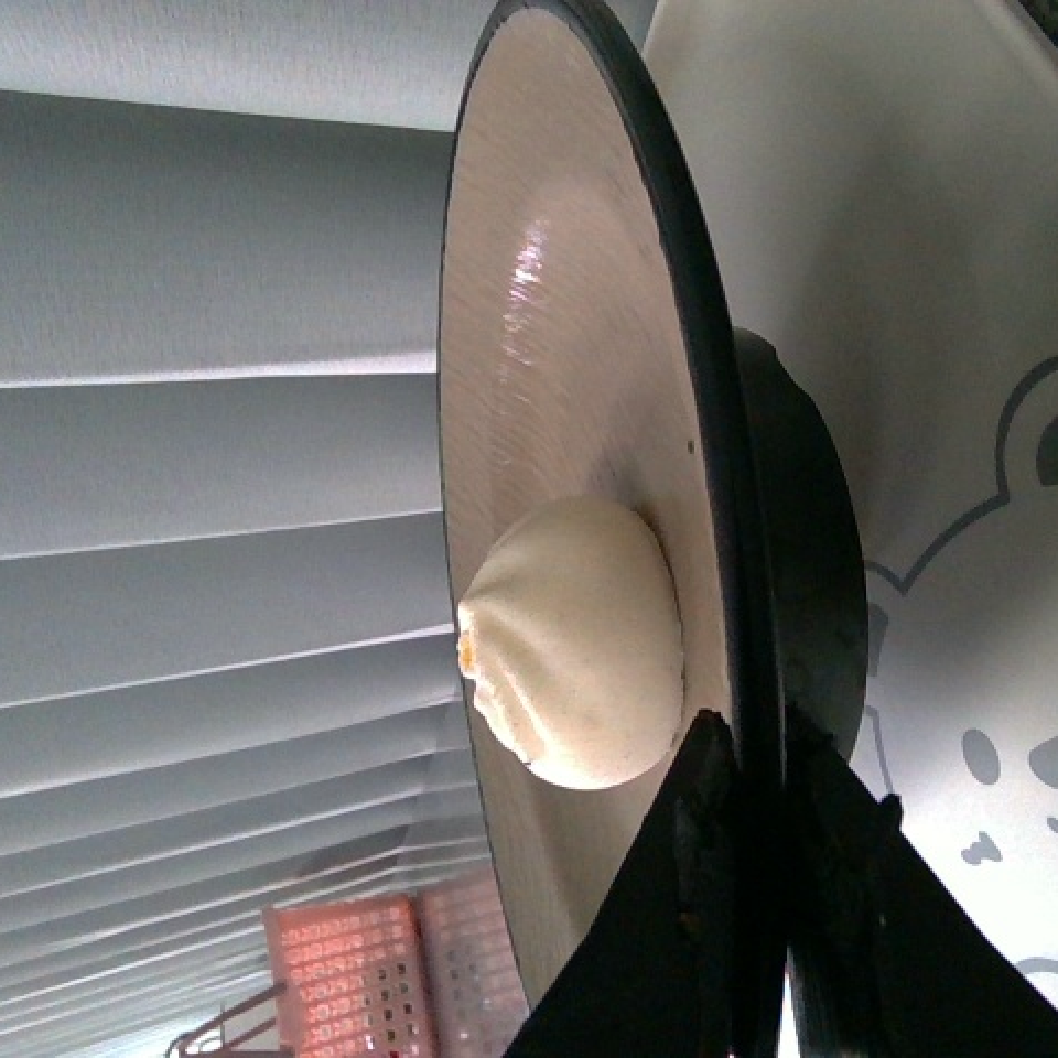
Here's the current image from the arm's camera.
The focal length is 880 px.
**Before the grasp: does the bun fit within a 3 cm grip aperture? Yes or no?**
No

